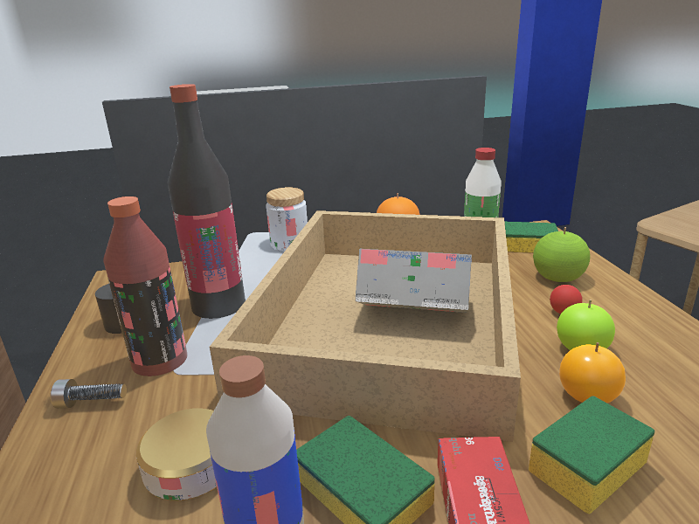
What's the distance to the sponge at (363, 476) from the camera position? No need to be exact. 44 cm.
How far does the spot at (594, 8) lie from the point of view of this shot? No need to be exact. 233 cm.
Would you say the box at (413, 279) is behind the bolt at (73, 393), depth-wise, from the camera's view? Yep.
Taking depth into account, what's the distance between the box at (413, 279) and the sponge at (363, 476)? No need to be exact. 28 cm.
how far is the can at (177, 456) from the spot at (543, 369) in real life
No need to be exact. 40 cm.
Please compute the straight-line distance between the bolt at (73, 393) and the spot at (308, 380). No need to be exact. 26 cm.
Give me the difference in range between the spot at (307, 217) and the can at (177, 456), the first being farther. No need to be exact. 82 cm.
